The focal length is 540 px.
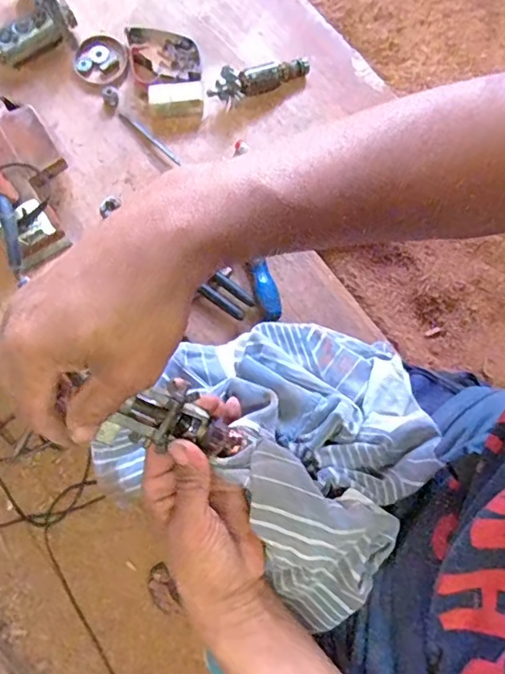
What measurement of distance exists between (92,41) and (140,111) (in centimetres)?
12.9

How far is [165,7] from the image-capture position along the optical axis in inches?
29.21

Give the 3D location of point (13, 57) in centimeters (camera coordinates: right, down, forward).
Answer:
(-31.3, -36.5, 70.4)

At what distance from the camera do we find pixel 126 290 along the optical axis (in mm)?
250

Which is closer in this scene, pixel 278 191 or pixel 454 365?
pixel 278 191

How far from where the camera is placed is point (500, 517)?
304mm

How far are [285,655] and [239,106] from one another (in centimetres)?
61.8

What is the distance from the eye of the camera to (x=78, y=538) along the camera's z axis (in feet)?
4.080

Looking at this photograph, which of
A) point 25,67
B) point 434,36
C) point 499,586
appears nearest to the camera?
point 499,586

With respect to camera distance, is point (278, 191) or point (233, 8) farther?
point (233, 8)

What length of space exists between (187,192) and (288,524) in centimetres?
24.1

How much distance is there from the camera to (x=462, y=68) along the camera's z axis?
0.805m

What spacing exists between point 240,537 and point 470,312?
53.5cm

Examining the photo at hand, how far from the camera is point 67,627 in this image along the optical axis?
1.185 m

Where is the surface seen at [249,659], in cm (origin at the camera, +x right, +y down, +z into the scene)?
(-0.2, 21.2, 35.4)

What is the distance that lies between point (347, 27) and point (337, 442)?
638 millimetres

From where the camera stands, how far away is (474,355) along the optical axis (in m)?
0.770

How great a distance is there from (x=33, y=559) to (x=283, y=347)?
1.037m

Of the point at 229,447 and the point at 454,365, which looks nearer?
the point at 229,447

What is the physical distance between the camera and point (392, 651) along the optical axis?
39.7 cm

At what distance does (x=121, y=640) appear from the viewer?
3.889 ft

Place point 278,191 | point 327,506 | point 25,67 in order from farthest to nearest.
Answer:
point 25,67 > point 327,506 > point 278,191

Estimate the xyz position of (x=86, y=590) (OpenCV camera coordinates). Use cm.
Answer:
(-37.3, 57.2, 121.4)
